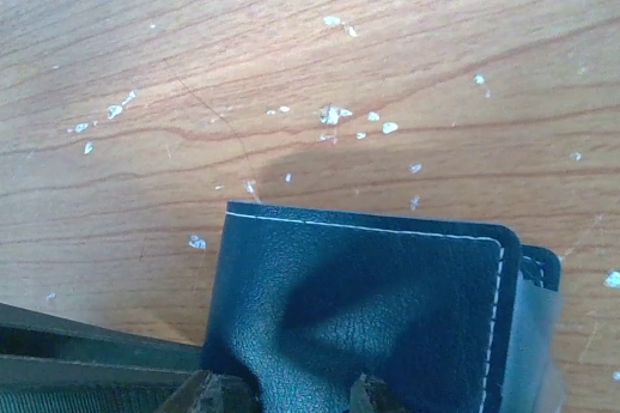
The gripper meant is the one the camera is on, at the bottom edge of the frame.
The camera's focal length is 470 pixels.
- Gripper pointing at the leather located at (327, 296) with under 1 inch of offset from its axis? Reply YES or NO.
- YES
